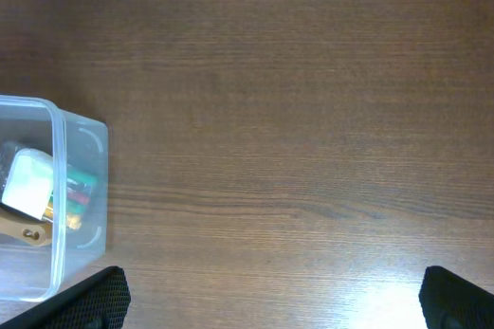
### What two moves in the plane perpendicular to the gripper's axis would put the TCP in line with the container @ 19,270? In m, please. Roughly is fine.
left: 0.32, down: 0.20

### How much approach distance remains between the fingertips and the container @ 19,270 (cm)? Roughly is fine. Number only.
22

